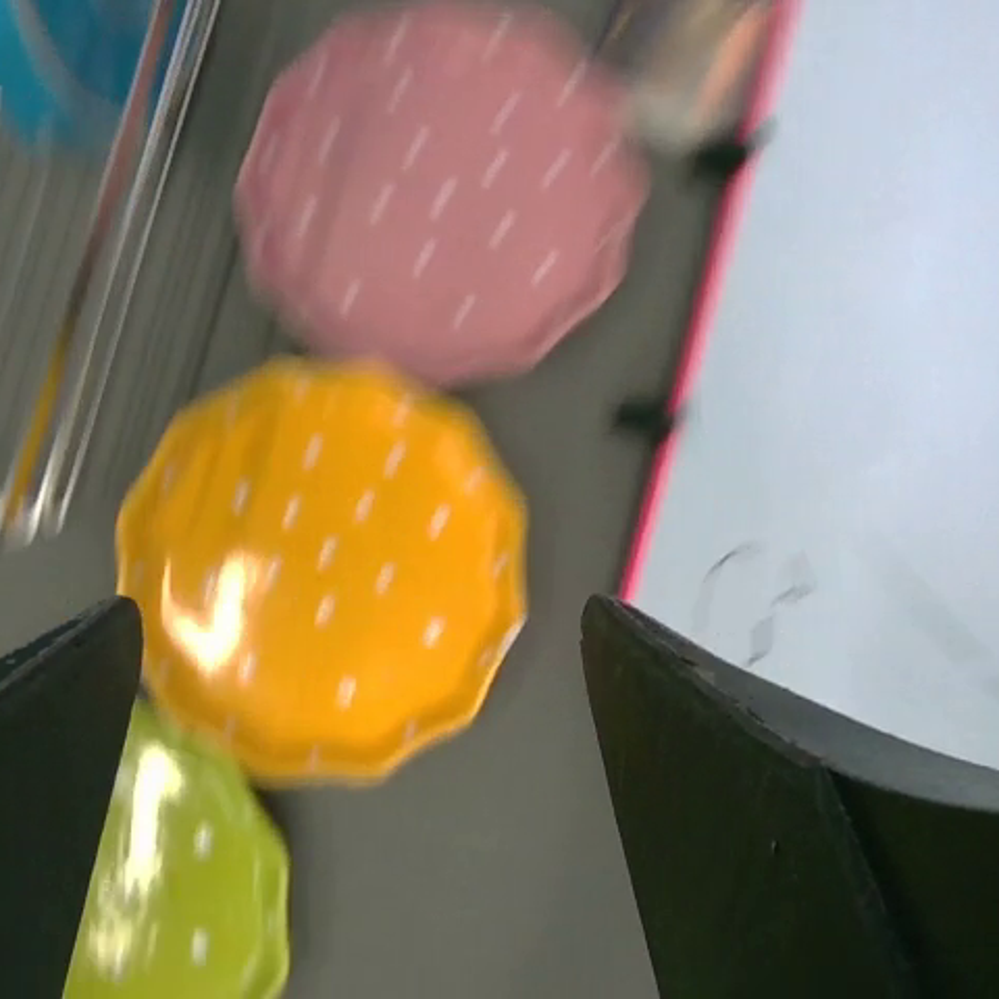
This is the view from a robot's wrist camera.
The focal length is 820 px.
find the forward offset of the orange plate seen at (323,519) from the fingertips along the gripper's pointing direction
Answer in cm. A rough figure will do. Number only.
17

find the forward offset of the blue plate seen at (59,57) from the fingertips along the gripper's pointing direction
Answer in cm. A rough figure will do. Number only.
24

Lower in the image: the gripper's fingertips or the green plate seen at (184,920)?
the green plate seen at (184,920)

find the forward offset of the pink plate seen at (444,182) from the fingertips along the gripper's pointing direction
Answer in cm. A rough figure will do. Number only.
32

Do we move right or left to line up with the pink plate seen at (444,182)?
right

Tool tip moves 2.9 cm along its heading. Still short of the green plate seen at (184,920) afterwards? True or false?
false

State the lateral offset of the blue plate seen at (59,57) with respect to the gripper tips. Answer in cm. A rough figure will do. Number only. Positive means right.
-12

